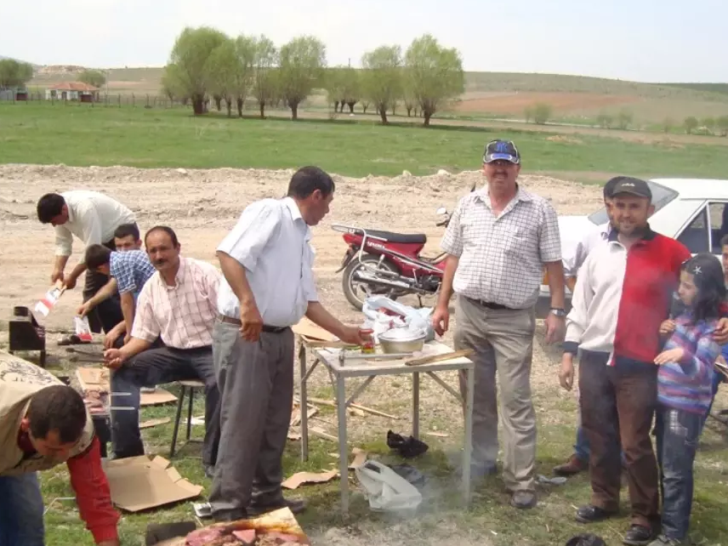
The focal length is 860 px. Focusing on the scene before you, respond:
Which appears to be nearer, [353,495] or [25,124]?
[353,495]

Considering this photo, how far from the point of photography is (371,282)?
1006cm

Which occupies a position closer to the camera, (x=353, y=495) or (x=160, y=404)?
(x=353, y=495)

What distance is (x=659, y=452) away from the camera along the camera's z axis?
4970 millimetres

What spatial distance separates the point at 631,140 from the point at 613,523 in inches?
1616

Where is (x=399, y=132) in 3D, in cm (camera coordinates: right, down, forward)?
(193, -774, 4763)

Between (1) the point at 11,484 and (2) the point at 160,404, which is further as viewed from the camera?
(2) the point at 160,404

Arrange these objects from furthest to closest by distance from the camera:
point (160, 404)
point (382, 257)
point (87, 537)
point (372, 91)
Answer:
point (372, 91) > point (382, 257) > point (160, 404) > point (87, 537)

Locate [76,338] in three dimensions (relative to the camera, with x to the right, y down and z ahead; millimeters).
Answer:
(-2875, 658, 8472)

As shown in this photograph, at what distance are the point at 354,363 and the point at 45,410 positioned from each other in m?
2.37

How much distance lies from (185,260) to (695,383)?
335cm

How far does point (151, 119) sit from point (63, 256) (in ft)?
144

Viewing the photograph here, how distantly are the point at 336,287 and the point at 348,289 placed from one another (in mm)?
1277

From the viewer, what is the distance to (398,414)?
7.01 m

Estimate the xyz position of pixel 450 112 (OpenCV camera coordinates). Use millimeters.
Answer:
(7490, -13908, 75345)

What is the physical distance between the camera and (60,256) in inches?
325

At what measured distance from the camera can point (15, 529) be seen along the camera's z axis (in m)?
3.79

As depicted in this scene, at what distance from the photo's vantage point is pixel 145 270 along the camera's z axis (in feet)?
21.2

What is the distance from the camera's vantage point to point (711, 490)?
572 centimetres

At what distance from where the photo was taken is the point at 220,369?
4793 mm

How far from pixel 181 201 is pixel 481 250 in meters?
13.2

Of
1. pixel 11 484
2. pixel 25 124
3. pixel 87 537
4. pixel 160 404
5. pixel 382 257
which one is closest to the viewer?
pixel 11 484

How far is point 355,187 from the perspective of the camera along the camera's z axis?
20778 mm
